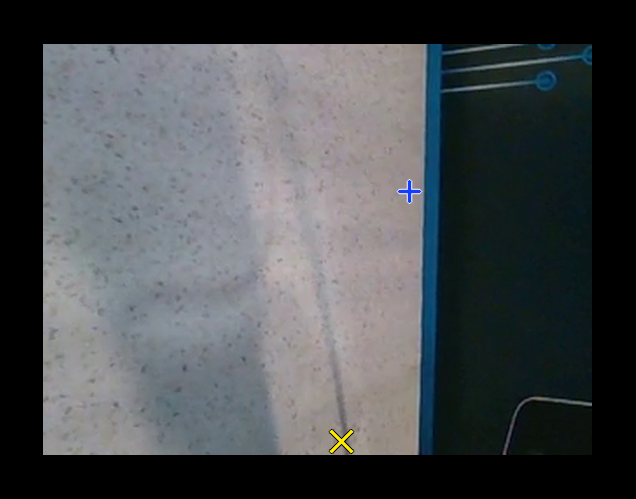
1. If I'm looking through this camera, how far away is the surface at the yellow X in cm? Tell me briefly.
That's 47.1 centimetres.
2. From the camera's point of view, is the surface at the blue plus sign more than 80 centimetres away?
nope
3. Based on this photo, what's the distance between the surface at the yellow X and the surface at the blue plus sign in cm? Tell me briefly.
Roughly 22.4 centimetres.
